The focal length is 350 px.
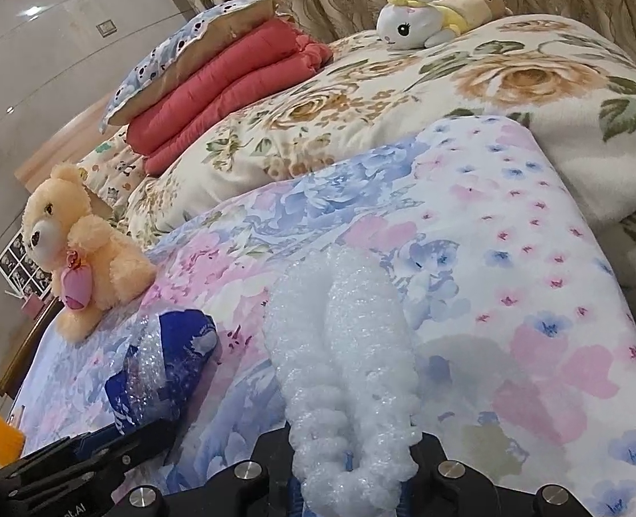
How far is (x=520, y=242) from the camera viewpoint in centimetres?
17.0

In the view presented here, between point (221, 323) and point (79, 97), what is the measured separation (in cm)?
152.6

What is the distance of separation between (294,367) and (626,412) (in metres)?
0.122

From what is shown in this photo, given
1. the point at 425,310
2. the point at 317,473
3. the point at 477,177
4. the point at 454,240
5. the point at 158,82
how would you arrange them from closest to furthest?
the point at 317,473 < the point at 425,310 < the point at 454,240 < the point at 477,177 < the point at 158,82

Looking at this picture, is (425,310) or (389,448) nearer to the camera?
(389,448)

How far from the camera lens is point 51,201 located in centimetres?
34.6

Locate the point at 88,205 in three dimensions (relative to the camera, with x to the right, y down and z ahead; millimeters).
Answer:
(-307, -83, 397)

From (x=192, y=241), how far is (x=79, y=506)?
0.354m

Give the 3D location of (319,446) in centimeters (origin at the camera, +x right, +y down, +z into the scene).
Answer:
(0.0, 4.1, 6.9)

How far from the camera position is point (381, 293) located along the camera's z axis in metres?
0.098

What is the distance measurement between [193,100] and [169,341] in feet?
2.631

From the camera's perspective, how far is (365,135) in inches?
16.99

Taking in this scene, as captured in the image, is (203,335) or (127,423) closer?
(127,423)

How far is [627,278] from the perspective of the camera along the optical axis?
0.864ft

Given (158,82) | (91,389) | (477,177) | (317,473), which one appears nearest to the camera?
(317,473)

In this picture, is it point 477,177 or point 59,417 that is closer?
point 477,177

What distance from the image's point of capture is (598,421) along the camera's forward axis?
3.42 inches

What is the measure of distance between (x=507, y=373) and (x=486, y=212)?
11.3 centimetres

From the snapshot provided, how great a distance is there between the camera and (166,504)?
0.195 ft

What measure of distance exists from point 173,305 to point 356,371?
0.283 m

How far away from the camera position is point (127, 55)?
1.306 meters

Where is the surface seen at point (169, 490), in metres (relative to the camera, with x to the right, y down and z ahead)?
(-0.090, 0.130, 0.158)

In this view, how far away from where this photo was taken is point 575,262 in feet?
0.469
